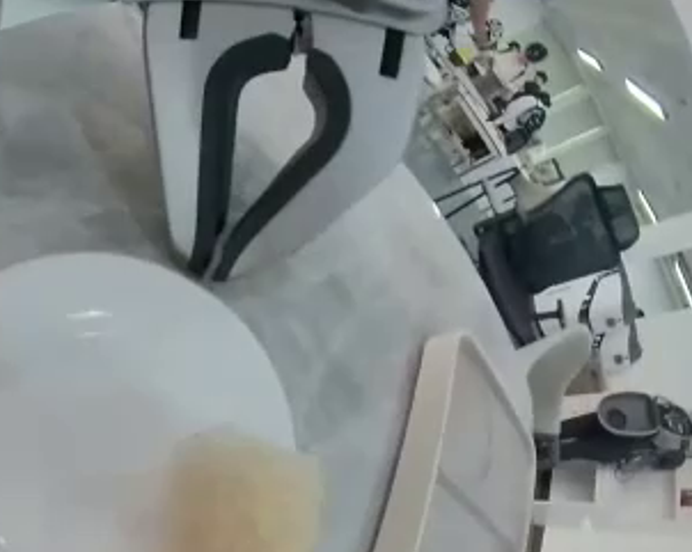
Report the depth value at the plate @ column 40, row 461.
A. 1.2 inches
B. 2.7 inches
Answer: B
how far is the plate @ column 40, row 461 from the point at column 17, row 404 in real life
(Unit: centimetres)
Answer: 2.1 centimetres.
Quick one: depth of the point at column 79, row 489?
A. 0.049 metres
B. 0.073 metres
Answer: B
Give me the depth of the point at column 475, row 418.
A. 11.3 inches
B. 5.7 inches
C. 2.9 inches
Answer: A
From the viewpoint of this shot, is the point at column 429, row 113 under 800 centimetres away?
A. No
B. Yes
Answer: B
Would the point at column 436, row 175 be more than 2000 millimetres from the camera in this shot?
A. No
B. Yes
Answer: B
